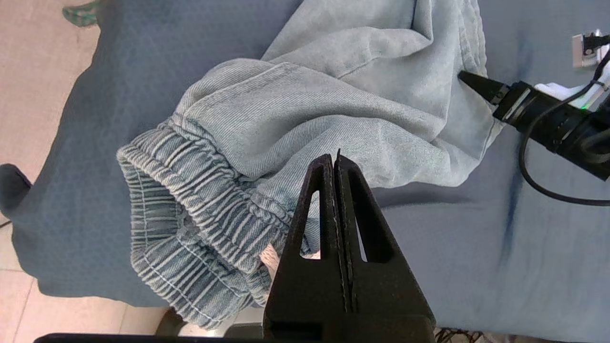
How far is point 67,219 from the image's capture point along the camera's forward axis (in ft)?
0.821

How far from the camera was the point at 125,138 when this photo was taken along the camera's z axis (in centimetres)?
25.6

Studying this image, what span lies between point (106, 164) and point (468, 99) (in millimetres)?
402

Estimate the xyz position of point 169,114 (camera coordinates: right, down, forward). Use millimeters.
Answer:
(-117, -53, 268)

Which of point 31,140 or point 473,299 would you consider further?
point 31,140

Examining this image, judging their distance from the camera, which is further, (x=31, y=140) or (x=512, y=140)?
(x=31, y=140)

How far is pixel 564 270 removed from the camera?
531 millimetres

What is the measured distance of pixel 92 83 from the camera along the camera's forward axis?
0.818ft

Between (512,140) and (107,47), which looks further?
(512,140)

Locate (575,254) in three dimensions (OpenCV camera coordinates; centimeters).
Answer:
(48.4, 14.1, 53.8)

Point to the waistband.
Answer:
(191,229)

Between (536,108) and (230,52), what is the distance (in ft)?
1.123

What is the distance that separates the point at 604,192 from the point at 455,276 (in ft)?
1.291

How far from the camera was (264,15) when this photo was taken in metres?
0.302

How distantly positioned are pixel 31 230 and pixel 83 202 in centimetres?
4.7

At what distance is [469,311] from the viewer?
0.459 m

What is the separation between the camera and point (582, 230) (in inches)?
21.38

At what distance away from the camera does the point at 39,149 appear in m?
0.796
